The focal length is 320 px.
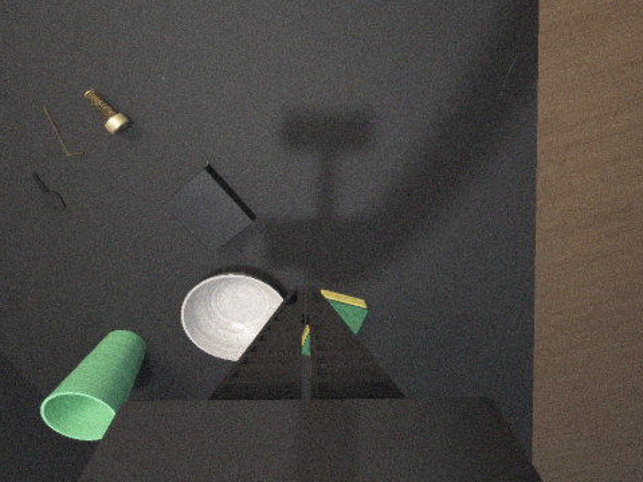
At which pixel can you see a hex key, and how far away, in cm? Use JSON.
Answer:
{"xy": [58, 134], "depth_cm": 32.7}

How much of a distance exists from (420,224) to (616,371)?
2.140 meters

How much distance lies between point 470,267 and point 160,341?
17.64 inches

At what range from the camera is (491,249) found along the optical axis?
43.5 centimetres

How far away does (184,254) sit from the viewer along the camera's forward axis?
40.0cm

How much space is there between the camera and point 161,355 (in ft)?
1.532

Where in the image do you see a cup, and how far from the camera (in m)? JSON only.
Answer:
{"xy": [97, 381], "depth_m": 0.355}

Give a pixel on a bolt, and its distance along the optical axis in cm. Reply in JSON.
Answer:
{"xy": [108, 112], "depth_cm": 31.1}

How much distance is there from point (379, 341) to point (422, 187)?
238mm

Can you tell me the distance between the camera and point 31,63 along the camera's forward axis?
0.301 m

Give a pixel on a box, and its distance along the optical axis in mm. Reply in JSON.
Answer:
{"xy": [210, 208], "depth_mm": 354}

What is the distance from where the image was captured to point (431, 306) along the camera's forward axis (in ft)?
1.535

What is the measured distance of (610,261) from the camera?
1.498 metres

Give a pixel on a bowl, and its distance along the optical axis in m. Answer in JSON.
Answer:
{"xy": [228, 313], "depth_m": 0.440}

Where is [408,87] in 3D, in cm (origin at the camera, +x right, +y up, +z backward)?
(8.8, 15.5, -34.3)

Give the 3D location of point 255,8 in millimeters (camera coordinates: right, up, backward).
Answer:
(-62, 213, -301)

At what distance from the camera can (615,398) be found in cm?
191.3

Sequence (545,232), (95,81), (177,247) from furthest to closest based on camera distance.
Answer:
1. (545,232)
2. (177,247)
3. (95,81)

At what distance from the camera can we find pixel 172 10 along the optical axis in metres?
0.295

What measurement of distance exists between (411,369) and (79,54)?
57.9 cm

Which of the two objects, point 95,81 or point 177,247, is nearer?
point 95,81

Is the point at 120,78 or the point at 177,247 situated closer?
the point at 120,78
